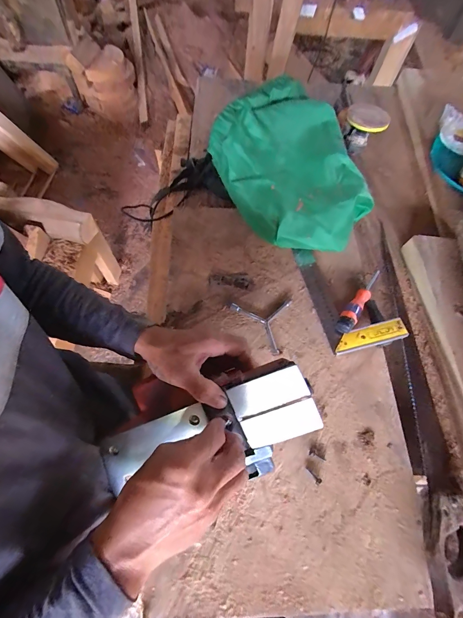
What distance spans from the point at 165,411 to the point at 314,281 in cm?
41.1

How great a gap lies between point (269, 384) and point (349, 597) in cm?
33.7

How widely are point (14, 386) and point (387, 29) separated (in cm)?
210.9

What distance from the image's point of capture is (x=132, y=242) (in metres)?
1.704

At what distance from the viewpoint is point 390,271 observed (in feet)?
2.337

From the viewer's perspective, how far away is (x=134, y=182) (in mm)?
1941

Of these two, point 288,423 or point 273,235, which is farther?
point 273,235

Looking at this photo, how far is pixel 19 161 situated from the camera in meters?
1.729

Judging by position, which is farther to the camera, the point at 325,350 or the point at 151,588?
the point at 325,350

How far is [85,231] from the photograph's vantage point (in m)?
1.054

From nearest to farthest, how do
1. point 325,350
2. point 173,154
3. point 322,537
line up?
1. point 322,537
2. point 325,350
3. point 173,154

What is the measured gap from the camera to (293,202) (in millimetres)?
584

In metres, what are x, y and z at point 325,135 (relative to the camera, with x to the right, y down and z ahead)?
(0.194, -0.359, 0.613)

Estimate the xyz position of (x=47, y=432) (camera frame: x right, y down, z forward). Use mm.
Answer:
(-177, 119, 262)

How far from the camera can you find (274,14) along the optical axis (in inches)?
60.30

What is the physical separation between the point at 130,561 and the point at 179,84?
2.845 m

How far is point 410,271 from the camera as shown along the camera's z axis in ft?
2.242

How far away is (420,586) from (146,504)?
1.435ft

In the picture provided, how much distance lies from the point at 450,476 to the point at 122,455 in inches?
20.80

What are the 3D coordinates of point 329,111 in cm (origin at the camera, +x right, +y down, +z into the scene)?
(20.8, -41.9, 63.0)

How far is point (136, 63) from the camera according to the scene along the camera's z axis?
220.3 centimetres

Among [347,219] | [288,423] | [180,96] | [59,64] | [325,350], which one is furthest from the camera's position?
[180,96]

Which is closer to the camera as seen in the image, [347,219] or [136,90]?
[347,219]
